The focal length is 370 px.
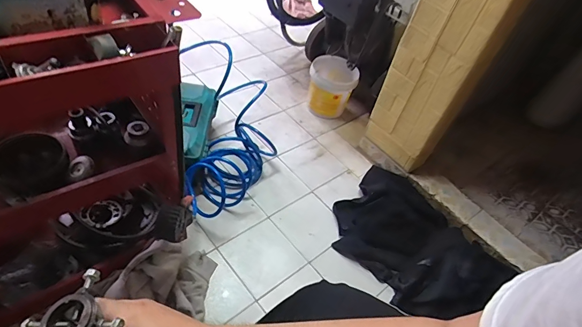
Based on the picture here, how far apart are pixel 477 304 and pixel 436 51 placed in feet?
2.56

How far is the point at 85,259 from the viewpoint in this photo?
95.2 cm

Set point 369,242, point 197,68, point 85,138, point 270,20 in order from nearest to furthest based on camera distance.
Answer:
point 85,138
point 369,242
point 197,68
point 270,20

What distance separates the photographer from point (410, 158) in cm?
142.3

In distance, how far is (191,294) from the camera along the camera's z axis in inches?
37.47

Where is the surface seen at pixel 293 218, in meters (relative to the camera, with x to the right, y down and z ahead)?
(0.010, 0.190, 1.262)

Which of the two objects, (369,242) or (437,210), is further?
(437,210)

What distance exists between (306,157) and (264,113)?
12.67 inches

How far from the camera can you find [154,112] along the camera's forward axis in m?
0.85

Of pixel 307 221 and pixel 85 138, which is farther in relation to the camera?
pixel 307 221

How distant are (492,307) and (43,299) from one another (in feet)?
3.18

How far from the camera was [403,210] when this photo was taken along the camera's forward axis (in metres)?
1.29

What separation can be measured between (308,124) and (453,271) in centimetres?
86.7

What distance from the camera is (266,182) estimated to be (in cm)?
136.1

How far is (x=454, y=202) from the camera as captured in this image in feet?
4.53

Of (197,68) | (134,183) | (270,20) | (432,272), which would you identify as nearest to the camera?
(134,183)

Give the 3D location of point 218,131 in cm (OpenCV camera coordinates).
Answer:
(-30.8, -13.4, 157.4)

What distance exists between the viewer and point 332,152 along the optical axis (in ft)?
5.04

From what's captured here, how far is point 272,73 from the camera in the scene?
1.95 metres

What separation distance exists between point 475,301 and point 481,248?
24.5 centimetres

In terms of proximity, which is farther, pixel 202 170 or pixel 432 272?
pixel 202 170

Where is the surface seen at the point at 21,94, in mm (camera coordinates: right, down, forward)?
(-552, -140, 755)

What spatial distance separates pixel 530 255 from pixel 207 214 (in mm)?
1100
